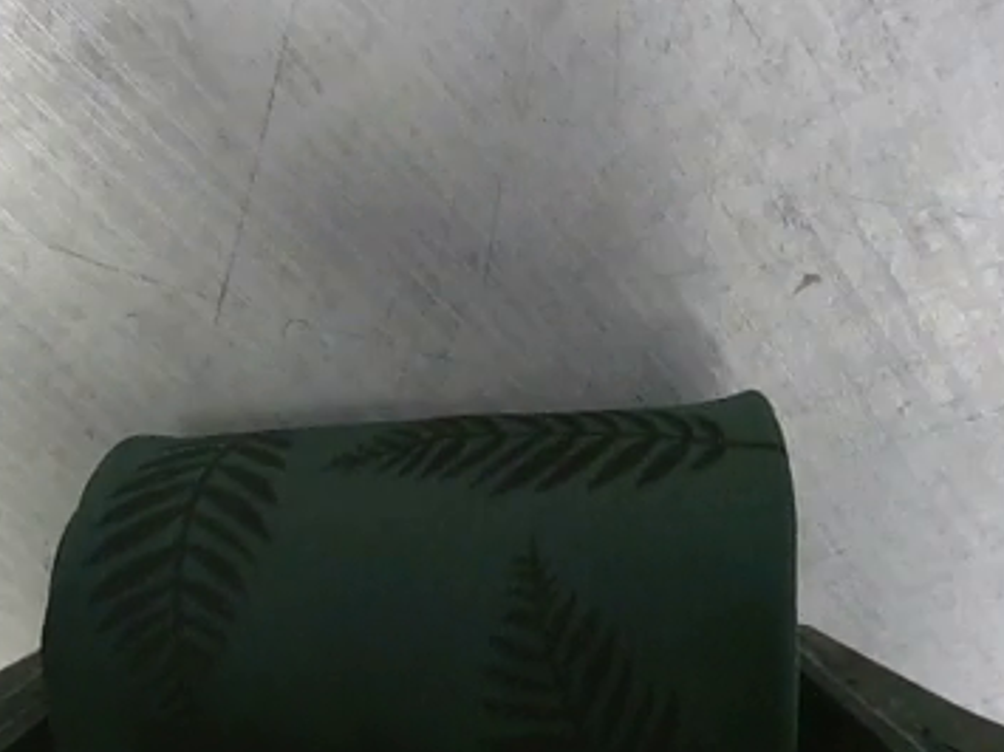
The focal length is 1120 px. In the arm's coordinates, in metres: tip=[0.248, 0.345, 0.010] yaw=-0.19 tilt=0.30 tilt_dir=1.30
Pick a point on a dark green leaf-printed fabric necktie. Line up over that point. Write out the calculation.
Dark green leaf-printed fabric necktie: at (428, 699)
Going straight down, the gripper lands at: (427, 625)
Offset right in the image ≈ 0.000 m
Offset up in the image ≈ 0.030 m (as if seen from straight overhead; perspective puts the point's pixel below the landing spot)
Image right, in the arm's axes = (cos(yaw), sin(yaw)) = (cos(-0.19), sin(-0.19)) = (0.982, -0.189)
Image up, in the arm's axes = (-sin(yaw), cos(yaw)) = (0.189, 0.982)
Move = offset right * image right + offset up * image up = 0.000 * (0.982, -0.189) + 0.030 * (0.189, 0.982) = (0.006, 0.029) m
New position = tip + move = (0.248, 0.345) + (0.006, 0.029) = (0.254, 0.374) m
Length of the move = sqrt(0.006^2 + 0.029^2) = 0.030 m
Lined up before moving (within 0.02 m)? 0.030 >= 0.02, so no
